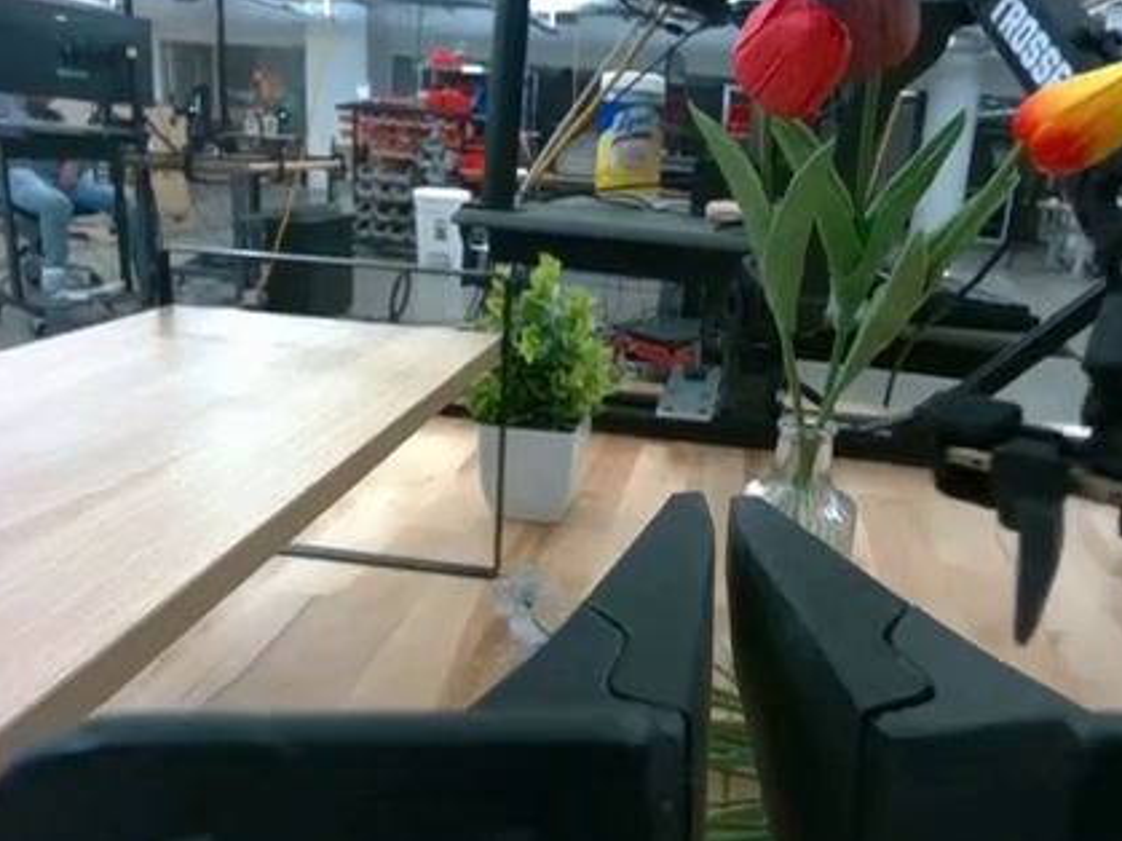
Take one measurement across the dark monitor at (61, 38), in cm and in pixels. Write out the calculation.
Physical span ≈ 35.7 cm
Edge pixels: (56, 98), (65, 5)
Span in the image = √((65 − 56)² + (98 − 5)²) = 93 px
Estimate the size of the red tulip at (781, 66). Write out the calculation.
Physical span ≈ 3.8 cm
Edge pixels: (755, 98), (827, 11)
Span in the image = √((827 − 755)² + (98 − 11)²) = 113 px
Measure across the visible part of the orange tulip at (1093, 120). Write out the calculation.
Physical span ≈ 3.3 cm
Edge pixels: (1073, 78), (1110, 153)
Span in the image = √((1110 − 1073)² + (153 − 78)²) = 84 px
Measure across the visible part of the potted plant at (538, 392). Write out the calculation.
Physical span ≈ 14.9 cm
Edge pixels: (504, 490), (575, 291)
Span in the image = √((575 − 504)² + (490 − 291)²) = 211 px
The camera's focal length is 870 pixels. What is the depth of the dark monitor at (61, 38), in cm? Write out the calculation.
Distance from the camera = focal length × physical span / span in the image = 870 × 35.7 / 93 = 334.0 cm
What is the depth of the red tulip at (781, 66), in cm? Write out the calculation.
Distance from the camera = focal length × physical span / span in the image = 870 × 3.8 / 113 = 29.3 cm
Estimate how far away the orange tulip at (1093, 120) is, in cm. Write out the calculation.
Distance from the camera = focal length × physical span / span in the image = 870 × 3.3 / 84 = 34.2 cm
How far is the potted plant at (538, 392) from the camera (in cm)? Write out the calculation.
Distance from the camera = focal length × physical span / span in the image = 870 × 14.9 / 211 = 61.4 cm
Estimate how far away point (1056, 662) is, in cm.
47.5
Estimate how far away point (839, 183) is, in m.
0.35
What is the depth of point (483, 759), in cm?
3.5
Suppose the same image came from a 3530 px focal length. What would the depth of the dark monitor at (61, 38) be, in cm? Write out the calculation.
Distance from the camera = focal length × physical span / span in the image = 3530 × 35.7 / 93 = 1355.1 cm
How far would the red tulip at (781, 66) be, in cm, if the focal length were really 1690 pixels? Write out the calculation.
Distance from the camera = focal length × physical span / span in the image = 1690 × 3.8 / 113 = 56.8 cm
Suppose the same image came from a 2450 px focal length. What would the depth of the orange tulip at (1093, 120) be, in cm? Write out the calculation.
Distance from the camera = focal length × physical span / span in the image = 2450 × 3.3 / 84 = 96.2 cm
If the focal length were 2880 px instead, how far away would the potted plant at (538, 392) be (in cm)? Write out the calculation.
Distance from the camera = focal length × physical span / span in the image = 2880 × 14.9 / 211 = 203.4 cm
